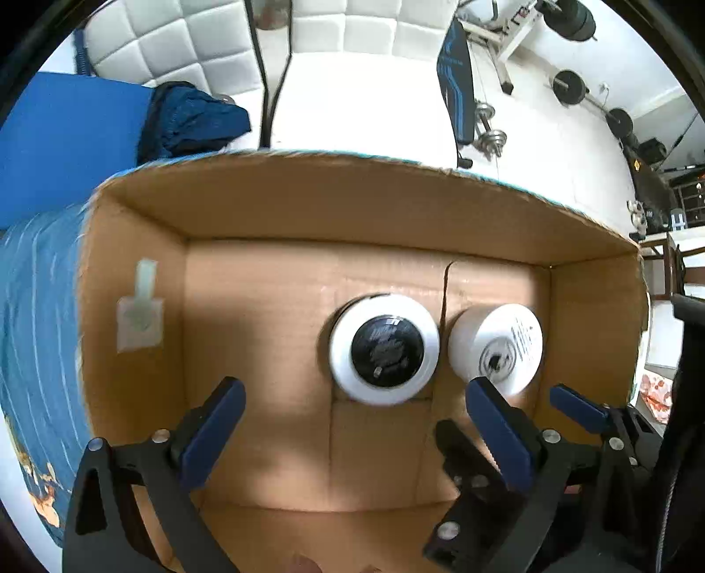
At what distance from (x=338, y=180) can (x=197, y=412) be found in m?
0.102

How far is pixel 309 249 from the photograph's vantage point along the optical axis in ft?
0.606

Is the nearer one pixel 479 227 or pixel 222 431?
pixel 222 431

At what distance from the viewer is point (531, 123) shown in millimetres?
1020

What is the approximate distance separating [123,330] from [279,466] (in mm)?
155

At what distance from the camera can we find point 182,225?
0.144m

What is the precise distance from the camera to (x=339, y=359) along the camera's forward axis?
16.3cm

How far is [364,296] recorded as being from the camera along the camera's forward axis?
0.189 meters

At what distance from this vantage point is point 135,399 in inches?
4.40

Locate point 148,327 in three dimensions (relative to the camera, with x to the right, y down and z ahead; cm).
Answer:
(-12.7, 2.0, 13.1)

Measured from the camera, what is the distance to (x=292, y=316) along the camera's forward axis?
0.602 feet

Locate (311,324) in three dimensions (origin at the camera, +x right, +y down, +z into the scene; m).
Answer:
(-0.029, 0.019, 0.185)

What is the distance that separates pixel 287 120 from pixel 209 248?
46.5 centimetres

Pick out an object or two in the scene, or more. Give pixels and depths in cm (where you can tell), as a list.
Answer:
- dark blue cloth [194,118]: 39.0 cm
- cardboard box [309,211]: 13.5 cm
- white jar [496,348]: 15.9 cm
- blue mat [66,135]
- pale adhesive hook [140,309]: 12.3 cm

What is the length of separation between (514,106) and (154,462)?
5.649 ft

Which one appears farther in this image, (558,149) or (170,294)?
(558,149)

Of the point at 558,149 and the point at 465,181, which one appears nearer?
the point at 465,181

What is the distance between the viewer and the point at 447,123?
0.528 m
